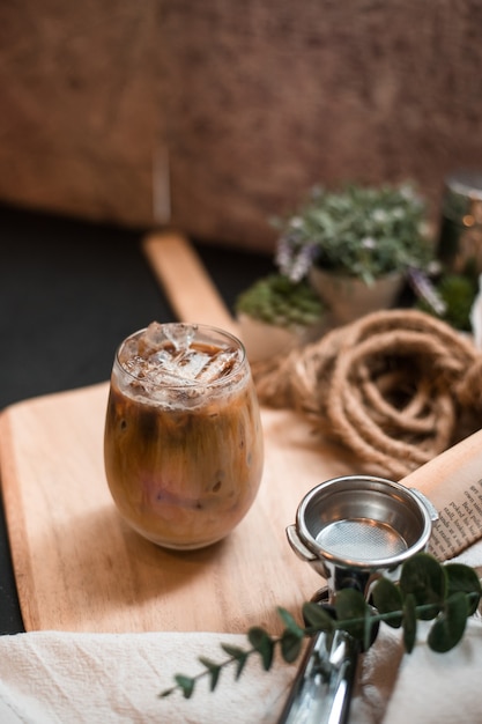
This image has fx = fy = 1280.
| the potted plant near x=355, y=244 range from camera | 86.3 cm |
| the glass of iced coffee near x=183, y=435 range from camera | 63.0 cm |
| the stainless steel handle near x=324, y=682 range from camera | 58.3 cm |
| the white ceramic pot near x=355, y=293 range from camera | 86.5 cm |
